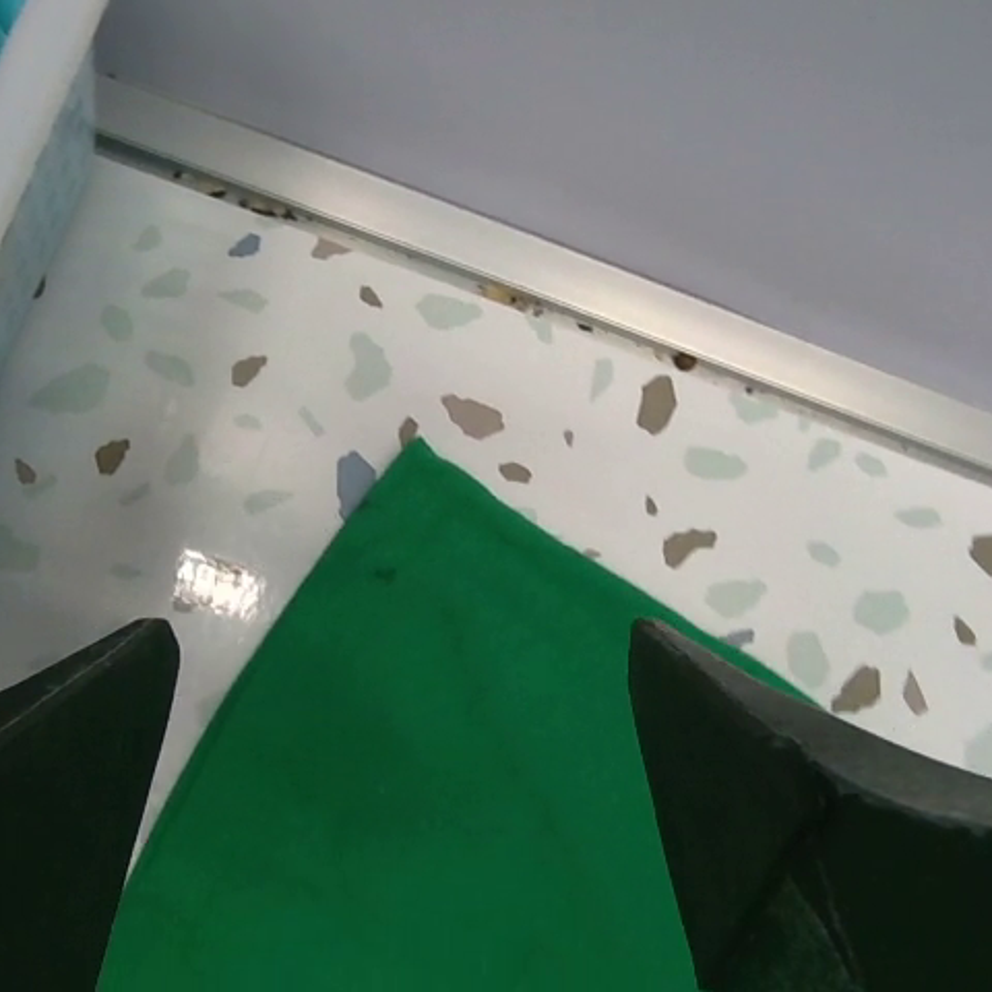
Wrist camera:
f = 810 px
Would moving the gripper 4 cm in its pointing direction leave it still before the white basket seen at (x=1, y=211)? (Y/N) Y
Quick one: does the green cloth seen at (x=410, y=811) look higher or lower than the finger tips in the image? lower
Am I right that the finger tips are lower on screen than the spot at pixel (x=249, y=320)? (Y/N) Y
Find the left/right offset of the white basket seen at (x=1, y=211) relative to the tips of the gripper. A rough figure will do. left 7 cm
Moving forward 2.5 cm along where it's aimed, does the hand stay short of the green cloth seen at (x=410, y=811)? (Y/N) N
